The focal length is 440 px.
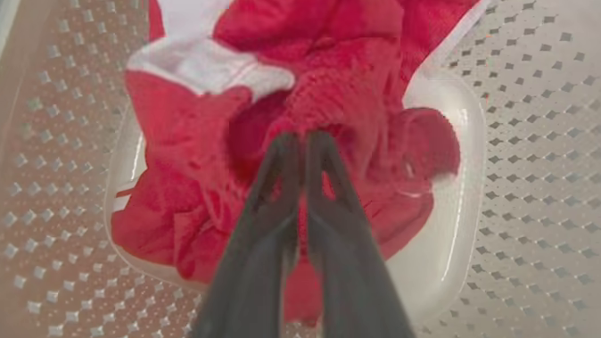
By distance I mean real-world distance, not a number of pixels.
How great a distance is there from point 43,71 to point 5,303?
0.098 m

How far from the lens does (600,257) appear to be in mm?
216

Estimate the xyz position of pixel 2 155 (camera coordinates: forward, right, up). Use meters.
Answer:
(0.182, -0.124, 0.006)

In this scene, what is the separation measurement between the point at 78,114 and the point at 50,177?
35mm

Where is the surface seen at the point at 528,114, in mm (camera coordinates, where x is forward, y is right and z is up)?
(273, 145, 34)

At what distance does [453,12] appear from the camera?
0.212m

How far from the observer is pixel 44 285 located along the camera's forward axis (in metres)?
0.195

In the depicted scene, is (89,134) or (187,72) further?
(89,134)

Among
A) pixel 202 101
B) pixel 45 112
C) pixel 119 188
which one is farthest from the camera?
pixel 119 188

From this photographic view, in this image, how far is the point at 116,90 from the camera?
0.247m

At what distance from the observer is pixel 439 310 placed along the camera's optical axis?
1.002ft

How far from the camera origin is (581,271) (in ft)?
0.731

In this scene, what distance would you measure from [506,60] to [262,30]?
18.2 cm

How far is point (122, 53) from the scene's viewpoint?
0.779 feet

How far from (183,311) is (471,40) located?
0.760 feet

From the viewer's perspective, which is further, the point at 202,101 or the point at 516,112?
the point at 516,112

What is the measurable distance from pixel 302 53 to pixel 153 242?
152 millimetres

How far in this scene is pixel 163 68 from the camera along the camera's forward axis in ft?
0.510

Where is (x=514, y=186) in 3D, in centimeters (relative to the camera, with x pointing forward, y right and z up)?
(28.4, 13.9, -1.2)

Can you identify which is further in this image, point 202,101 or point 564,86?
point 564,86

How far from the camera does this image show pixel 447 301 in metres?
0.305

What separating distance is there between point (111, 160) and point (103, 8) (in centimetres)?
9.2

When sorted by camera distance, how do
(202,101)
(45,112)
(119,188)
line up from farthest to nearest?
(119,188), (45,112), (202,101)
